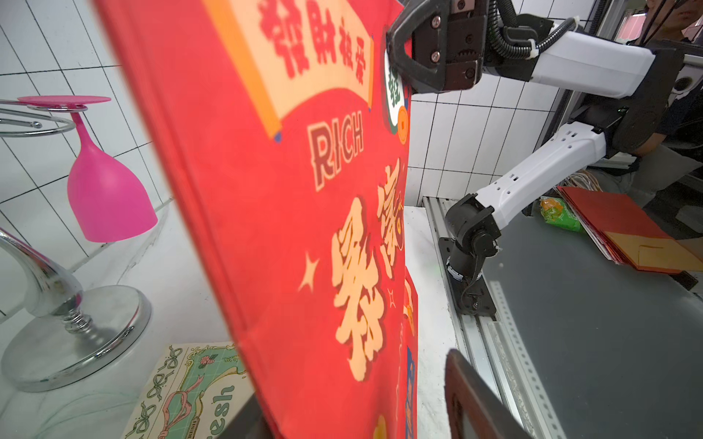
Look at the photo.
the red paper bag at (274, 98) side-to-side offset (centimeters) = 2 left
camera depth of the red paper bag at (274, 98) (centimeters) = 5
